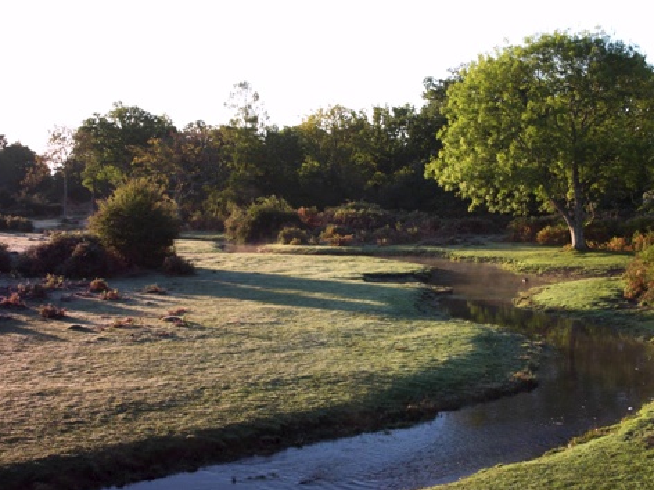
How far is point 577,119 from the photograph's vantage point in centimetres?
4278

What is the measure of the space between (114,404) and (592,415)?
31.1 ft

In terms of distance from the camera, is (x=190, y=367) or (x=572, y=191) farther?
(x=572, y=191)

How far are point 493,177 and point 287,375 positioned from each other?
29.8 metres

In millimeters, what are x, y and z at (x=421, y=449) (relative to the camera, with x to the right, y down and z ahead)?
(1717, 3693, 13399)

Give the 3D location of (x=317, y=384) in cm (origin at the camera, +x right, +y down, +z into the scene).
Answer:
(-19, 301, 1612)

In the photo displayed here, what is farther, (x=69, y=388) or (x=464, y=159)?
(x=464, y=159)

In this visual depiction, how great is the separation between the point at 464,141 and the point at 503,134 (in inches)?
102

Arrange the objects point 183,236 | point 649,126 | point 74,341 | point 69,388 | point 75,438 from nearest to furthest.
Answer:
point 75,438 → point 69,388 → point 74,341 → point 649,126 → point 183,236

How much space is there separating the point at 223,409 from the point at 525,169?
1221 inches

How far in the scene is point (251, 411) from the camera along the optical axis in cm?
1428

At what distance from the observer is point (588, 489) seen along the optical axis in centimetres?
1003

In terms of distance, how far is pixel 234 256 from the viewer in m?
44.4

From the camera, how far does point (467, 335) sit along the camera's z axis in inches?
848

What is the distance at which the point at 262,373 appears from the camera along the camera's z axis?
16.7 meters

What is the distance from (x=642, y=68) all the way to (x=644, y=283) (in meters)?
18.5

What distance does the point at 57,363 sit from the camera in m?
17.0

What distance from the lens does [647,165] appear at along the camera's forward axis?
4071 cm

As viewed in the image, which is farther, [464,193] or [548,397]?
[464,193]

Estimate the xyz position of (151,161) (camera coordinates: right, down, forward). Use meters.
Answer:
(-17.94, -8.59, 77.12)

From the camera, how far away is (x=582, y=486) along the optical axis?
10.2 metres

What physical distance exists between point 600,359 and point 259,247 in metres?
36.1

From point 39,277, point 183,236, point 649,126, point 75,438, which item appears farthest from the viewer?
point 183,236
